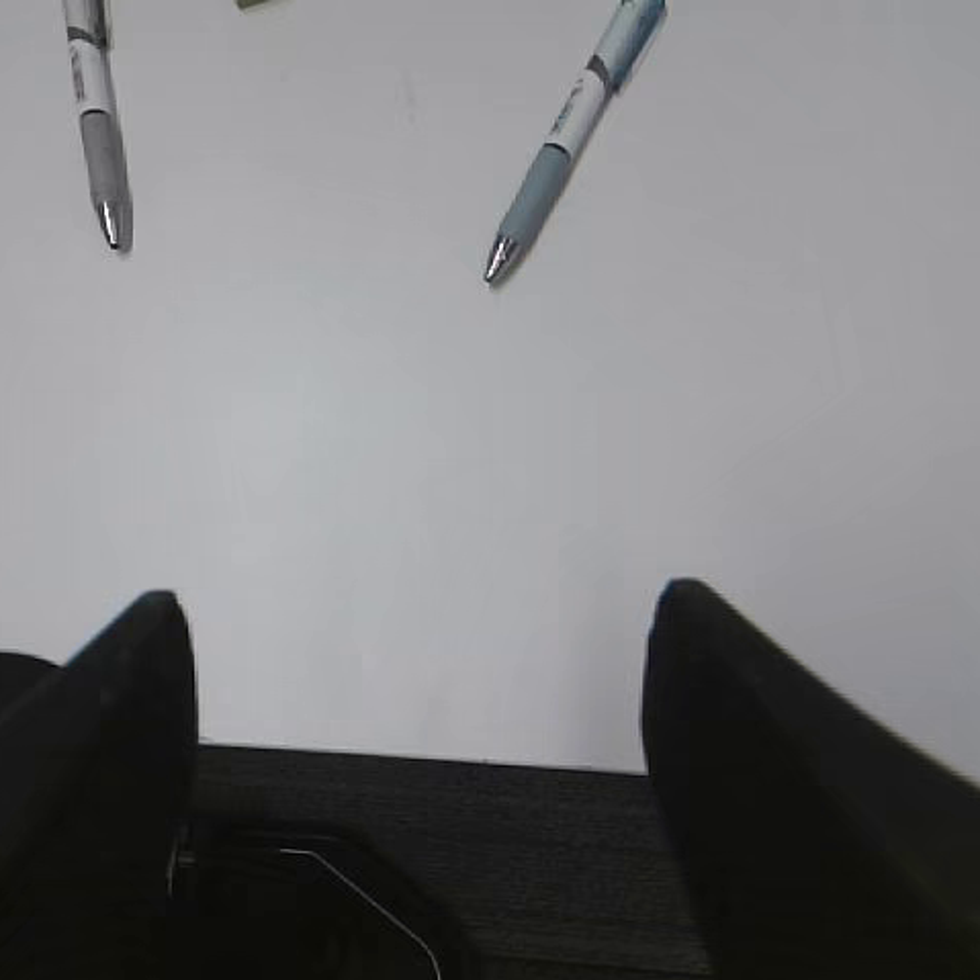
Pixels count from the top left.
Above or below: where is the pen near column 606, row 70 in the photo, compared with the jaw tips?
above
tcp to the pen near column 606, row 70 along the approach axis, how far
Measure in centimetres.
28.1 centimeters
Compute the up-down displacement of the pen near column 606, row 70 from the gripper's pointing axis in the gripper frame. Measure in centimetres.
up 4.9 centimeters
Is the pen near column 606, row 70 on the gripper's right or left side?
right
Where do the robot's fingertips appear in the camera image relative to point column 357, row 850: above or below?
above
